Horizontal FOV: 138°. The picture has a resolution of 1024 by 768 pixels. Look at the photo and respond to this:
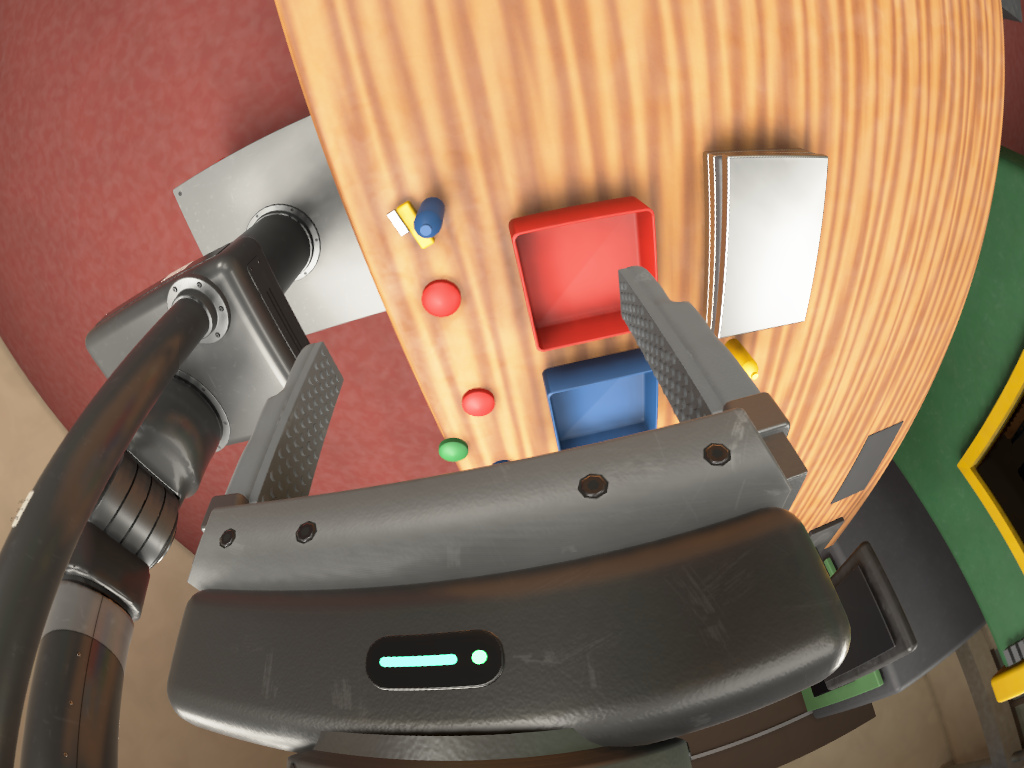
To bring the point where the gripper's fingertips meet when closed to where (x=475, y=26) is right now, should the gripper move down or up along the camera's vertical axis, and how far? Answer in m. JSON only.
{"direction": "up", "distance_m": 0.299}

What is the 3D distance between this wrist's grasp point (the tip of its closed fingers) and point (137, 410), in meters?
0.325

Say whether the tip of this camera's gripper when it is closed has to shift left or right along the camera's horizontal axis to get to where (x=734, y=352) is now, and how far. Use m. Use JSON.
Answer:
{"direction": "right", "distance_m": 0.315}

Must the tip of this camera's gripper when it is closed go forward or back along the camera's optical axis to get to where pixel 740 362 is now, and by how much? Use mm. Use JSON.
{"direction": "forward", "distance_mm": 351}

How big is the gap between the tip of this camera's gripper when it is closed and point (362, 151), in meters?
0.312

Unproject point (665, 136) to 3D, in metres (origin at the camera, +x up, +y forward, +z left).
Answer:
(0.252, 0.362, -0.156)

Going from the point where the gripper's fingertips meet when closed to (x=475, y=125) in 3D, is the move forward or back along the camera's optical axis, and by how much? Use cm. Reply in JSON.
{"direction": "forward", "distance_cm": 19.6}

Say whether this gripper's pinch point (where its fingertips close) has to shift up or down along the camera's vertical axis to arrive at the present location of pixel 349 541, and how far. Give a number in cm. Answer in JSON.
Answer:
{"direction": "down", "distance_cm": 4.7}

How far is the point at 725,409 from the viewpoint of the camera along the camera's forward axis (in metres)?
0.084

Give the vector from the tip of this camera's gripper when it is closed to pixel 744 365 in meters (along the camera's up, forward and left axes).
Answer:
(0.003, 0.343, -0.318)

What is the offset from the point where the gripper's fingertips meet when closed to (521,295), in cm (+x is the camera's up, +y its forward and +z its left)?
(7.8, 31.8, -2.6)

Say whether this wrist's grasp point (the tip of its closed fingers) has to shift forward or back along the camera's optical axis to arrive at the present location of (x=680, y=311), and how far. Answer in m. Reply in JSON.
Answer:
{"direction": "back", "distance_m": 0.038}

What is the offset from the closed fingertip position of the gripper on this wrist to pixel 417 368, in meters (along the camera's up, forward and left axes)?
(-0.002, 0.370, 0.103)

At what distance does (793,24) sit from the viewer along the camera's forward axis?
0.875 ft

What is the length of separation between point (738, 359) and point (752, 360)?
20 millimetres

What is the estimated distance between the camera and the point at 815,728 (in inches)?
72.63

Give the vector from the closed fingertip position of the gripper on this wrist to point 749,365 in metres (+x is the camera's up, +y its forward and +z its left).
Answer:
(0.003, 0.338, -0.322)

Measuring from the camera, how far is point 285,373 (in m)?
0.464

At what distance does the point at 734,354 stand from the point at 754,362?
0.106 feet

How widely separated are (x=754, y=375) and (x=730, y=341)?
67 millimetres
